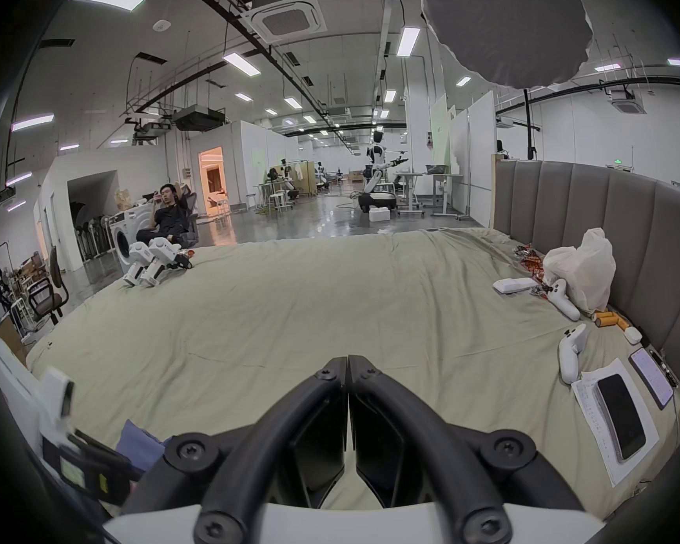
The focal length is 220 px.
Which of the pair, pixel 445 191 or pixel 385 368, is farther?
pixel 445 191

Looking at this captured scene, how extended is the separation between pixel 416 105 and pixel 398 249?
18.790 feet

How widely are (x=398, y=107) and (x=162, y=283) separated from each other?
7.561 metres

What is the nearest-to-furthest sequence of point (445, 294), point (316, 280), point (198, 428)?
point (198, 428) < point (445, 294) < point (316, 280)

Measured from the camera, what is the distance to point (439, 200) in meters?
4.461

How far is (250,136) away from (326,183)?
114.90 inches

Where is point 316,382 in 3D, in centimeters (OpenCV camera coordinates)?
(-0.9, 4.3, 8.0)

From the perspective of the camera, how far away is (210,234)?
417.2 cm

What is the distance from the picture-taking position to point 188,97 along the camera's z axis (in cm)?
428.7

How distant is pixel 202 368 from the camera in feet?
1.114

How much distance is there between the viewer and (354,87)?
562.4 cm

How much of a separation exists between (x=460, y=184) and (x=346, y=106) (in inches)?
209.63

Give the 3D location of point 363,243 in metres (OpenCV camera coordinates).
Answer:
(0.098, -0.118, 0.904)

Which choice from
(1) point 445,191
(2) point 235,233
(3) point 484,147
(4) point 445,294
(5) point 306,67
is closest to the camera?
(4) point 445,294

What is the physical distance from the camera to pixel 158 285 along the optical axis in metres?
0.694

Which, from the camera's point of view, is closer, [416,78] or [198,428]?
[198,428]

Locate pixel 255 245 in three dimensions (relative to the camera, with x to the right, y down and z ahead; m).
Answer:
(-0.415, -0.128, 1.037)

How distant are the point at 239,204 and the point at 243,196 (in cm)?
29.9

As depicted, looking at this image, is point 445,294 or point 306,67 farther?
point 306,67

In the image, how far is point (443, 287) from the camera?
1.713ft

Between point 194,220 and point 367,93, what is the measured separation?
22.790 feet

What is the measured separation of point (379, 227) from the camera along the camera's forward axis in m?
3.065

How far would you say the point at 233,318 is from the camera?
48.9 cm
